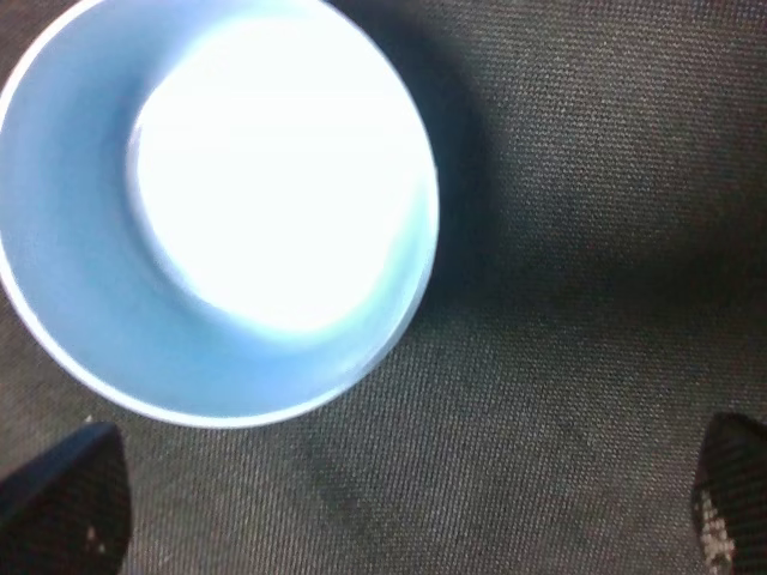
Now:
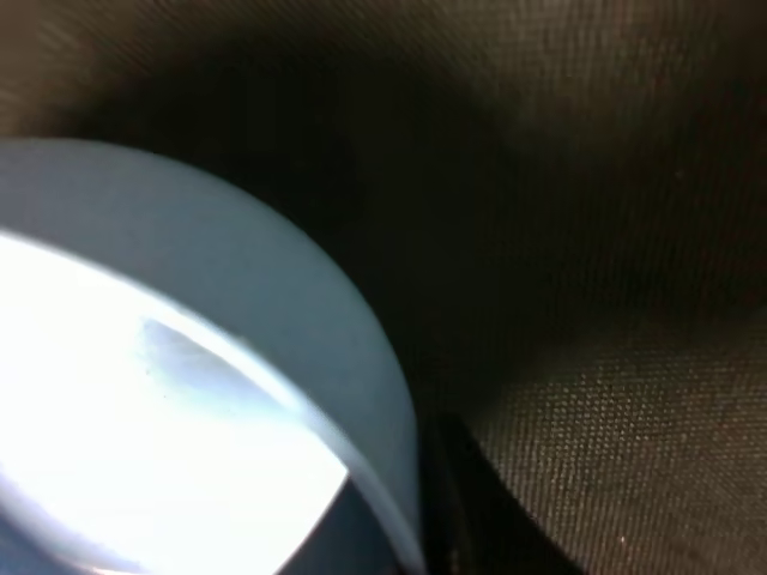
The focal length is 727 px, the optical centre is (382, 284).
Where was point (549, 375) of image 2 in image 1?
[495, 263]
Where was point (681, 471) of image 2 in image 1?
[579, 355]
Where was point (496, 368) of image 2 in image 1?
[460, 253]
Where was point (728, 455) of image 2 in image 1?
[612, 346]
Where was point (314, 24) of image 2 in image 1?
out of view
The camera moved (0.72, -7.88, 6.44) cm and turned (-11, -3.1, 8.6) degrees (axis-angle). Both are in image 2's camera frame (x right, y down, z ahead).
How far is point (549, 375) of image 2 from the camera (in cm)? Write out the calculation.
In image 1: (495, 263)
Lens distortion: small
Without the rotation = (495, 263) rotated by (11, 3.1, -8.6) degrees = (524, 100)
Disparity in y = 100 - 375 = -275 px
Pixels from centre = 100 - 284 = -184 px
Depth = (focal length · move down - pixels from centre · move ahead) / disparity = (727 · (-7.88) - (-184) · 6.44) / (-275) = (-5728.76 - (-1184.96)) / (-275) = -4543.8 / (-275) = 16.5 cm
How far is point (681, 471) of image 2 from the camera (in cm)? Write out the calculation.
In image 1: (579, 355)
Lens distortion: small
Without the rotation = (579, 355) rotated by (11, 3.1, -8.6) degrees = (621, 182)
Disparity in y = 182 - 471 = -289 px
Pixels from centre = 182 - 284 = -102 px
Depth = (focal length · move down - pixels from centre · move ahead) / disparity = (727 · (-7.88) - (-102) · 6.44) / (-289) = (-5728.76 - (-656.88)) / (-289) = -5071.88 / (-289) = 17.5 cm
